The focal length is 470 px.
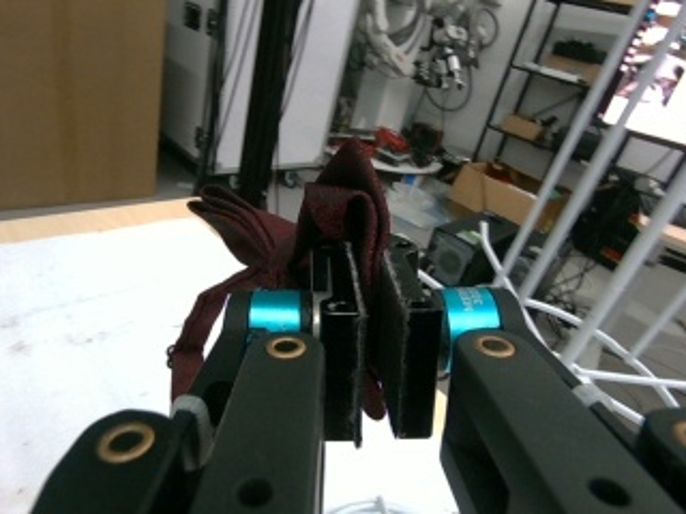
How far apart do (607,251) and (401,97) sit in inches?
62.99

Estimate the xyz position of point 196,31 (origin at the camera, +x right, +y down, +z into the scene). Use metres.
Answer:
(-0.685, -1.054, 2.119)

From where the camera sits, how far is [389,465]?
38.2cm

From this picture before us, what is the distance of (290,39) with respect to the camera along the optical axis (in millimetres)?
1274

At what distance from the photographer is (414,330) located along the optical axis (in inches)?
3.25

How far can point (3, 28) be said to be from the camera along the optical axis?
1.46m

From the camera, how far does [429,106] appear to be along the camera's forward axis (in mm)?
3510

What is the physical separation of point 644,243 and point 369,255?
0.12 meters

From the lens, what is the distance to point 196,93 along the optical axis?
7.269 feet

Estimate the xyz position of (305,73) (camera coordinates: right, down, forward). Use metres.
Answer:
(-0.199, -0.959, 2.426)

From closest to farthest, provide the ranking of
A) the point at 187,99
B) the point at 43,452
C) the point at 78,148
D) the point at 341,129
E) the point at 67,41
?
the point at 43,452
the point at 67,41
the point at 78,148
the point at 187,99
the point at 341,129

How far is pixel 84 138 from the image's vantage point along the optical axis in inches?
69.70

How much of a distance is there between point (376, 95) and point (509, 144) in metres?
0.93

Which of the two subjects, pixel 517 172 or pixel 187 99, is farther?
pixel 517 172

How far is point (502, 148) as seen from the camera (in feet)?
10.35

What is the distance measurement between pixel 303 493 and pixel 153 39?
2105 millimetres

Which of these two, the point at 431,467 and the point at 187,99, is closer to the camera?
the point at 431,467
